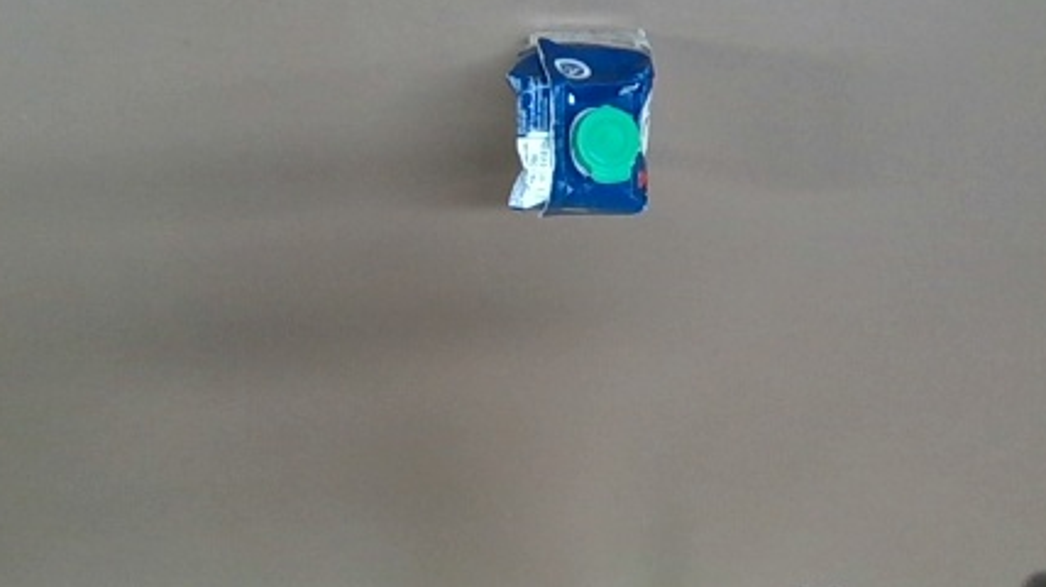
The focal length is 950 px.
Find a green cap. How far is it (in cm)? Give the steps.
Location: (604, 135)
Edge pixels: (604, 106), (604, 182)
Apparent size = 182 - 106 = 76 px
True size ≈ 3.6 cm
Distance = focal length * true size / apparent size = 950 * 3.6 / 76 = 45.0 cm
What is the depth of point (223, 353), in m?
0.683
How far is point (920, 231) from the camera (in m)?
0.654
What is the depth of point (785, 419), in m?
0.696
